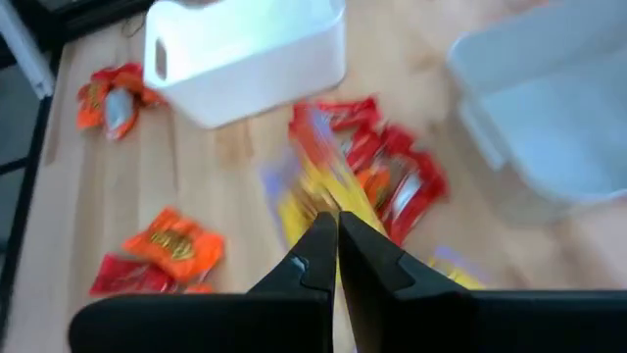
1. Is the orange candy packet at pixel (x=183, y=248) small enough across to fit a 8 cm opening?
yes
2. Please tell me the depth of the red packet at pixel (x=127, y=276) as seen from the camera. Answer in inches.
11.0 in
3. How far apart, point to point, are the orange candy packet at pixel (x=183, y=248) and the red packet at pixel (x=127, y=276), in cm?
5.7 cm
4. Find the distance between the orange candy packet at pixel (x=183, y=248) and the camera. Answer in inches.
10.8 in
